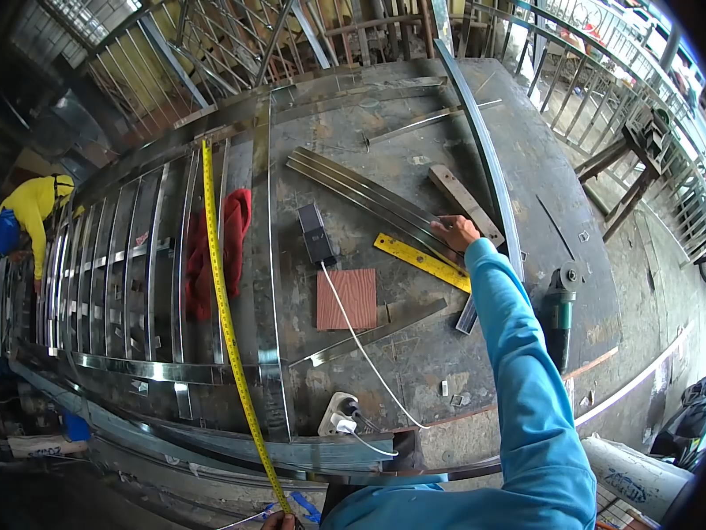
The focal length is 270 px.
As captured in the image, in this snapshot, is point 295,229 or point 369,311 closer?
point 369,311

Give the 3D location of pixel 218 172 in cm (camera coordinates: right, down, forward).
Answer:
(-37.8, -26.6, 67.2)

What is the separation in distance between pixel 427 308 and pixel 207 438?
62.9 cm

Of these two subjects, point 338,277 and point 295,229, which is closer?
point 338,277

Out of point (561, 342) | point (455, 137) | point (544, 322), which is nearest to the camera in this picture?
point (561, 342)

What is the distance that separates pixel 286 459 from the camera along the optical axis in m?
0.47

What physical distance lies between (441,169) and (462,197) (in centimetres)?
10.1

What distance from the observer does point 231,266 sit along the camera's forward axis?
0.69 meters

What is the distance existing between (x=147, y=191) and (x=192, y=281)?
0.58 metres

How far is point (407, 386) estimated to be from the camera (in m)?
0.57

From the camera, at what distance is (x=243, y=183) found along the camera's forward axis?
78.7 centimetres

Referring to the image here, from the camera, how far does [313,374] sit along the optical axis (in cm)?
60.4

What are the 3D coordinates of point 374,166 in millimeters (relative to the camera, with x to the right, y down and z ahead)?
(64, -277, 734)

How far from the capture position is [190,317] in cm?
67.1

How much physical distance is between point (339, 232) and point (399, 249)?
0.517 ft

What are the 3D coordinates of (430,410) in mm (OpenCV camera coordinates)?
(186, 336, 549)

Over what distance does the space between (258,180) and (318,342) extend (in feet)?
1.41

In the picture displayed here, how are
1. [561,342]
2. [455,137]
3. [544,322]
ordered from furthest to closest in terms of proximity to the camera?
1. [455,137]
2. [544,322]
3. [561,342]

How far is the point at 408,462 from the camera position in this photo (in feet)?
1.78

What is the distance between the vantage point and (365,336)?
0.59 meters

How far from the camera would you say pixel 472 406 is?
0.54 metres

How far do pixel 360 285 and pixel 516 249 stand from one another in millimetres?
399
